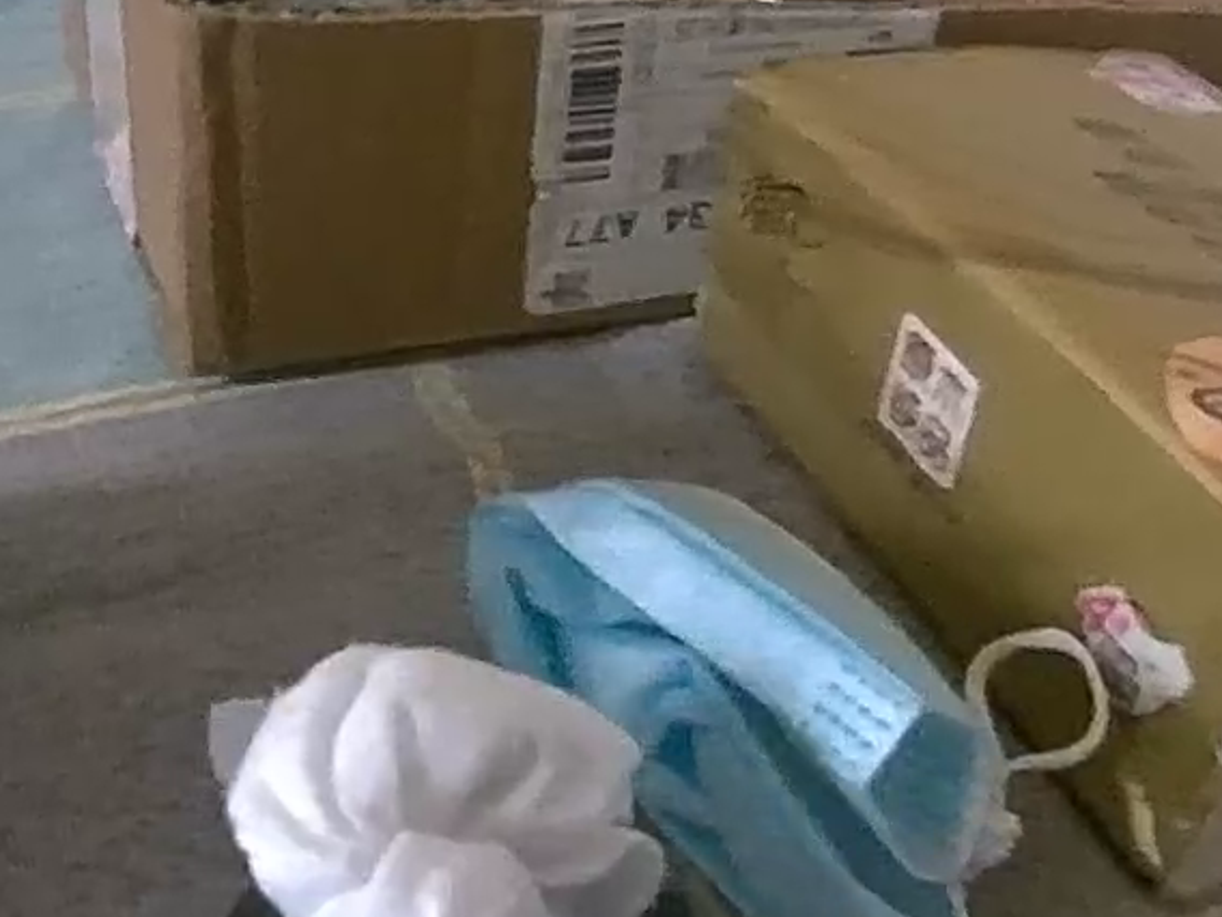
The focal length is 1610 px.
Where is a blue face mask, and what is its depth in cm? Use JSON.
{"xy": [827, 778], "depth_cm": 17.0}
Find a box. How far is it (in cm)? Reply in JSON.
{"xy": [1066, 321], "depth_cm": 18.9}
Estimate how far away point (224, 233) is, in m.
0.247
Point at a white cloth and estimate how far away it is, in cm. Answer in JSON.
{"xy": [433, 816], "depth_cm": 13.2}
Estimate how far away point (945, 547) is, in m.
0.218
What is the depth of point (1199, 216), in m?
0.212
